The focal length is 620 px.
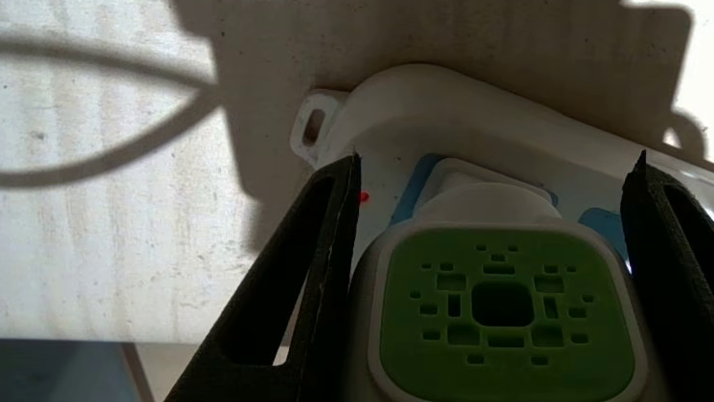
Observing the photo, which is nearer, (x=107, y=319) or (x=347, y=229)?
(x=347, y=229)

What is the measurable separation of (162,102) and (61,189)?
45mm

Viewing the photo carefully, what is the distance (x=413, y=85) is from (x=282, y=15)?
1.44 inches

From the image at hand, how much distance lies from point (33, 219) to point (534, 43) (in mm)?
153

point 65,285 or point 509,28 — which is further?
point 65,285

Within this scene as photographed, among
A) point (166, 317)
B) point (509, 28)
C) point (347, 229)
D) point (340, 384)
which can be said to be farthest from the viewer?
point (166, 317)

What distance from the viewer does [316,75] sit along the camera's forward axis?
6.38 inches

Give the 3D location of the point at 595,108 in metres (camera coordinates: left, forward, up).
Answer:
(-0.065, 0.161, 0.025)

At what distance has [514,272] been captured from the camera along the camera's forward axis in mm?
88

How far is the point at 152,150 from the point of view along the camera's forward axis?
0.590 feet

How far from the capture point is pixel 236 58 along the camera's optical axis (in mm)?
161

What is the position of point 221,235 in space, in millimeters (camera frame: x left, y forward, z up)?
(40, 197, -11)

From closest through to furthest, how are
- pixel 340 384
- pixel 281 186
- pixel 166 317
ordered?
1. pixel 340 384
2. pixel 281 186
3. pixel 166 317

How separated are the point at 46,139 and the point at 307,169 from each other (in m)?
0.070

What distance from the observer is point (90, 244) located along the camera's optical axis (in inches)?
7.97

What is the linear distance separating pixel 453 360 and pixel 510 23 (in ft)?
0.324

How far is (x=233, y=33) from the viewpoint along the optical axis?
15.7 centimetres

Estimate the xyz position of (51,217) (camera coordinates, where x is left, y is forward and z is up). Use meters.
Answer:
(0.089, 0.196, -0.005)

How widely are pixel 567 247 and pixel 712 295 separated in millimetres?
21

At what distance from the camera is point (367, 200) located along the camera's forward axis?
148 mm

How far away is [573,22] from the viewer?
0.148 meters

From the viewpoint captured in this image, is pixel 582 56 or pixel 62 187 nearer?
pixel 582 56

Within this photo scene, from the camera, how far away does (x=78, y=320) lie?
223mm
